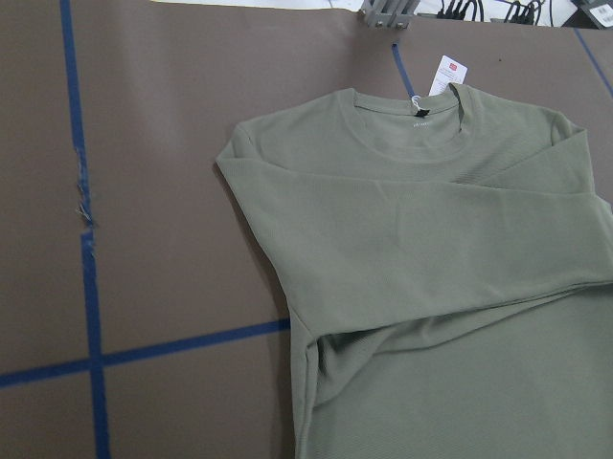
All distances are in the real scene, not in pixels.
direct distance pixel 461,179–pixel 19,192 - 46.6 cm
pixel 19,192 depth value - 38.4 cm
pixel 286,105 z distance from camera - 51.1 cm
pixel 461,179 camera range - 54.4 cm
